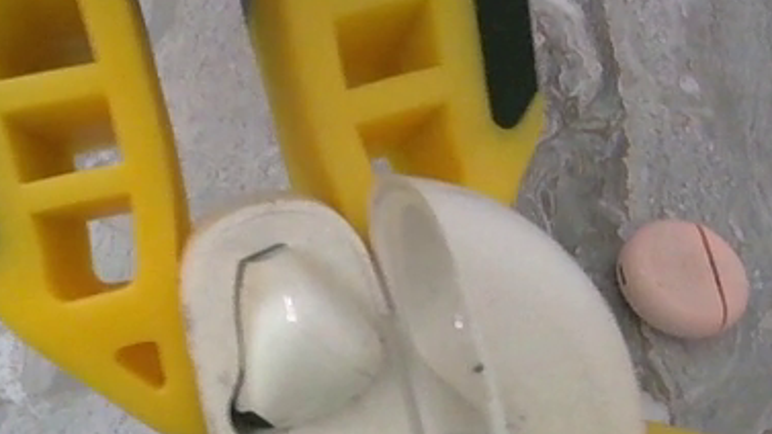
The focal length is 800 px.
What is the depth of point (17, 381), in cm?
28.6
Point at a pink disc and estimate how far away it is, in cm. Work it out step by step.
Pixel: (684, 277)
Opposite edges: (617, 279), (748, 279)
Span in the image = 748 - 617 = 131 px
Actual span ≈ 5.1 cm
Distance from the camera = focal length * actual span / span in the image = 800 * 5.1 / 131 = 31.1 cm
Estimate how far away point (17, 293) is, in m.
0.08
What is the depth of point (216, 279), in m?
0.08
